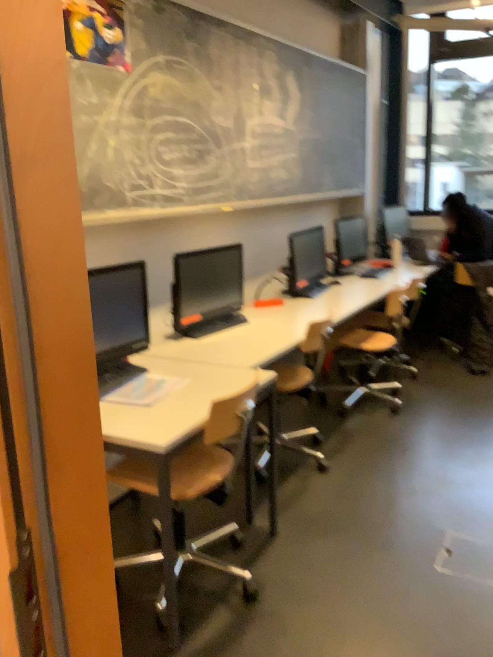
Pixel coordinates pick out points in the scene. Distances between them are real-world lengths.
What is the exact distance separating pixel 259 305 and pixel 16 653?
10.1 feet

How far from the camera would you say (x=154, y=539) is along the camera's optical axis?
2.12 meters

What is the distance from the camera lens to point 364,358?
448 centimetres

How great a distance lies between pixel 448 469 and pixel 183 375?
1.57 metres

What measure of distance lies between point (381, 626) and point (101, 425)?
1164 mm

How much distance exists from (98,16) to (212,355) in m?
1.52

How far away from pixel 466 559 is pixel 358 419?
4.82ft

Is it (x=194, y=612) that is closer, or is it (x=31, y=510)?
(x=31, y=510)

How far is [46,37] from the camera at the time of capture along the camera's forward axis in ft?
2.05

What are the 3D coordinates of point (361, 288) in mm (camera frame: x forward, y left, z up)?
(4409, -808, 282)

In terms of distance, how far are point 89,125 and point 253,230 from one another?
2.00 metres

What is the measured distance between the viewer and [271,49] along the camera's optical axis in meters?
4.05

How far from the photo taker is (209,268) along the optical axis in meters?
3.37

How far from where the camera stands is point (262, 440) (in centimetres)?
270

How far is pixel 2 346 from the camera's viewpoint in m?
0.64

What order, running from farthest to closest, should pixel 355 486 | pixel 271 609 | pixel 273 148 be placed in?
1. pixel 273 148
2. pixel 355 486
3. pixel 271 609

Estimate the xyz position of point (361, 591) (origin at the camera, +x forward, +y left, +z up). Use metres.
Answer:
(2.31, -0.42, -0.97)

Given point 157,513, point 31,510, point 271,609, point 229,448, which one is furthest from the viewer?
point 229,448

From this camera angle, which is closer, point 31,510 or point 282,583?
point 31,510

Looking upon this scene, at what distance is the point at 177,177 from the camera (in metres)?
3.27

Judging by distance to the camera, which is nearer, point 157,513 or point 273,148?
point 157,513

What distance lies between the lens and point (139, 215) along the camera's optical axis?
10.2ft

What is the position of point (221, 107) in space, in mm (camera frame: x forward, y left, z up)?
(3584, 145, 1267)
